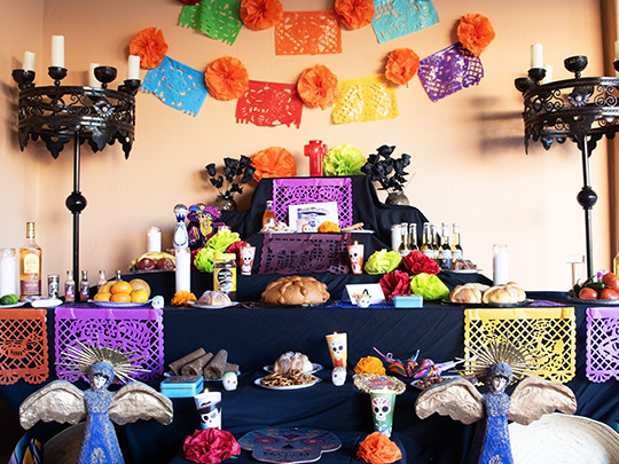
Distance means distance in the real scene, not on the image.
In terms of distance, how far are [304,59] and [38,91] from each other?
5.21 ft

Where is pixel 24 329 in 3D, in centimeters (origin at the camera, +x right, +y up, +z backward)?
(-121, -42, -255)

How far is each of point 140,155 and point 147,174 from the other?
0.13 meters

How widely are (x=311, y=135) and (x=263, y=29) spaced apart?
0.76 m

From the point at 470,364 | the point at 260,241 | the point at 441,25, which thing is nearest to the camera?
the point at 470,364

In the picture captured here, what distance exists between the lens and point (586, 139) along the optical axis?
10.8 ft

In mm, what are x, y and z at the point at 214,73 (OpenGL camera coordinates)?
(-598, 1002, -3746)

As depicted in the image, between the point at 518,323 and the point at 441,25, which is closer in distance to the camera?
the point at 518,323

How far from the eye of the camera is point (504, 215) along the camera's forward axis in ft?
12.1

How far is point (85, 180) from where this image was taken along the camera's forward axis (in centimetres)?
382

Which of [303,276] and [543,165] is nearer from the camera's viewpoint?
[303,276]

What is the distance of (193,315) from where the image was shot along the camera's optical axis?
2.49m

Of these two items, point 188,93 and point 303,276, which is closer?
point 303,276

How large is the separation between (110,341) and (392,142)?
6.91ft

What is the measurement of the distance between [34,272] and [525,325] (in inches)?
88.7

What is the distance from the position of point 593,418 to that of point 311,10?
2854mm

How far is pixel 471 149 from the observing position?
3.71 meters

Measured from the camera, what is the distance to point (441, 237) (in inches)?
127

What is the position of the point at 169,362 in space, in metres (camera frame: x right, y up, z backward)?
(-0.59, -0.55, -2.51)

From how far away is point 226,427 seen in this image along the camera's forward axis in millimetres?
2166

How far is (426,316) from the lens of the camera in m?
2.44

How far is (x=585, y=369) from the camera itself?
7.89 ft

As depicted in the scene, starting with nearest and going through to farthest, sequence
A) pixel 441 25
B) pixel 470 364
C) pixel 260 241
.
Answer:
pixel 470 364, pixel 260 241, pixel 441 25
